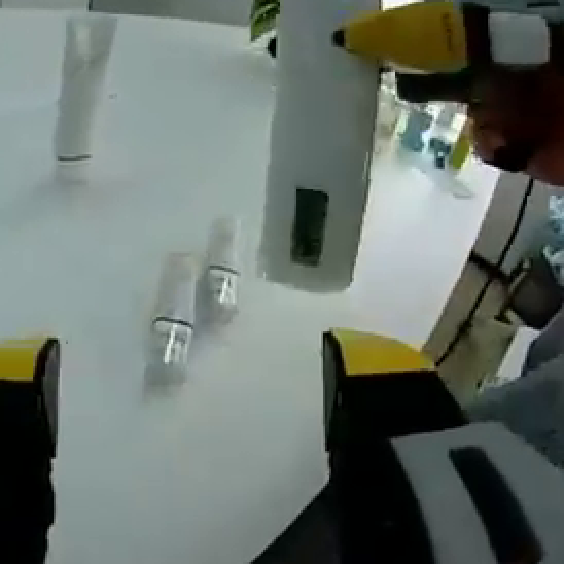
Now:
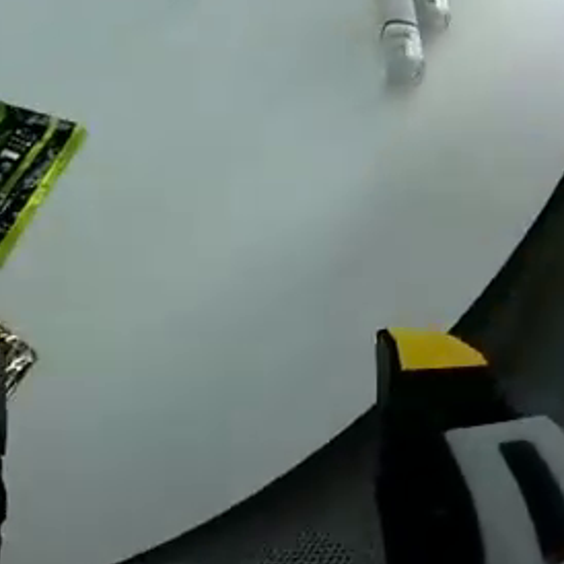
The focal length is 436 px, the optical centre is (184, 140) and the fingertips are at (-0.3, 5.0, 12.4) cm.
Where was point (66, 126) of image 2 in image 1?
out of view
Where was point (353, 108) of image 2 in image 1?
[109, 402]
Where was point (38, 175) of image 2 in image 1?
out of view
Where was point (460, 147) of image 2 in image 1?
[211, 457]
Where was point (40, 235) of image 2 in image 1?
out of view
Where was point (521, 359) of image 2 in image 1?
out of view
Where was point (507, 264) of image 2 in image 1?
out of view
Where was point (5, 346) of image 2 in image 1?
out of view
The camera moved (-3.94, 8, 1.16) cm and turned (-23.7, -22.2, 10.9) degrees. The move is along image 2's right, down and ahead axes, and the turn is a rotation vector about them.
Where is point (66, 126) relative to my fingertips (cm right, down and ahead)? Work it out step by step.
Same point in image 1: out of view, so can't triangulate
Estimated depth ≈ 29.7 cm
Right of the camera ≈ -8.2 cm
Down from the camera ≈ -1.0 cm
From the fingertips = (right, down, depth) - fingertips = (-8.2, -1.0, 29.7) - (-0.3, 5.0, 12.4) = (-7.9, -6.0, 17.3) cm
Would closing now pinch that exact spot? no
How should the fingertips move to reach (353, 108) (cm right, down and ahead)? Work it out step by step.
Same point in image 1: (109, 402)
Lens distortion: too large to triangulate
Estimated depth ≈ 27.9 cm
Right of the camera ≈ 11.4 cm
Down from the camera ≈ -2.2 cm
From the fingertips = (right, down, depth) - fingertips = (11.4, -2.2, 27.9) - (-0.3, 5.0, 12.4) = (11.7, -7.2, 15.5) cm
Would closing now pinch that exact spot? no
